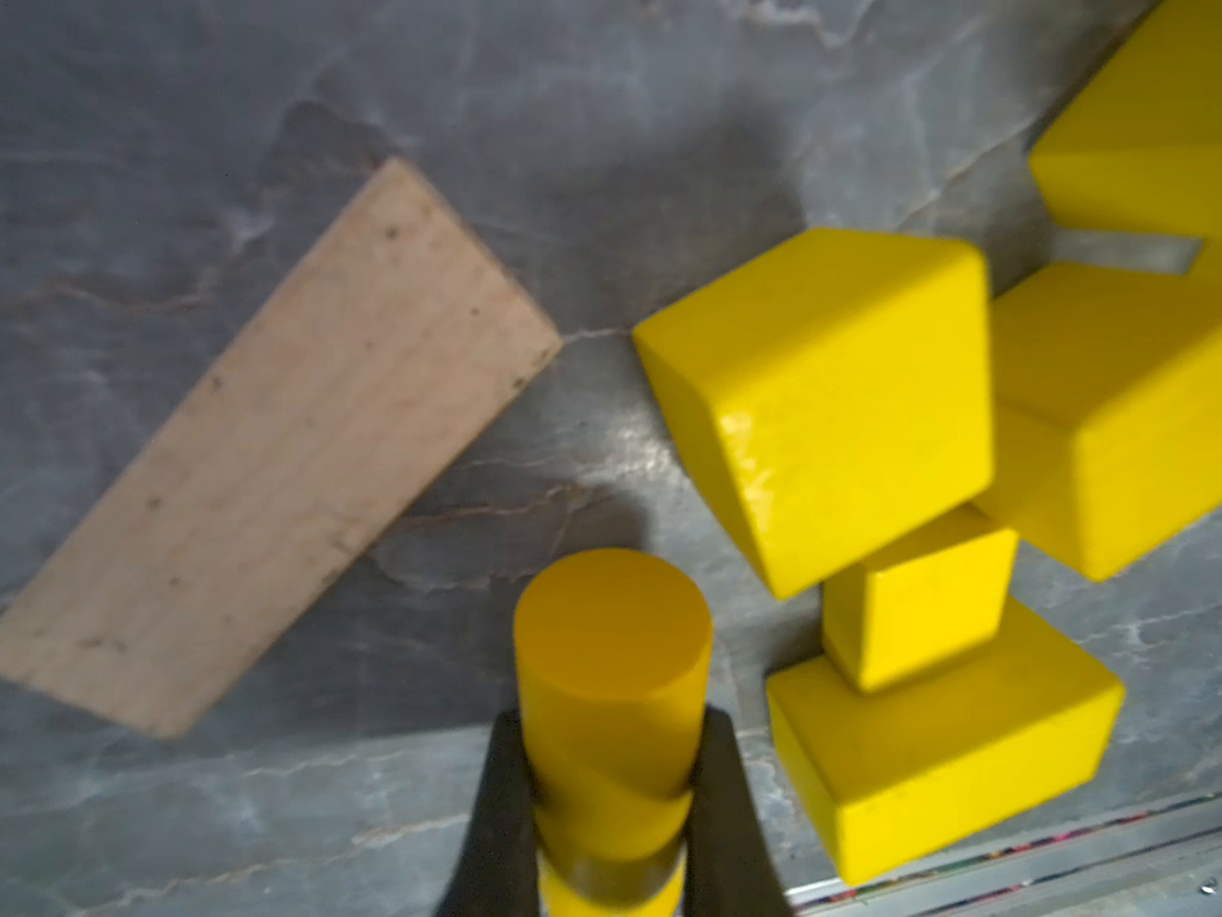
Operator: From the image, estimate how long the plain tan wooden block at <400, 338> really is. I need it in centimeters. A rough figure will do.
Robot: 8 centimetres, roughly.
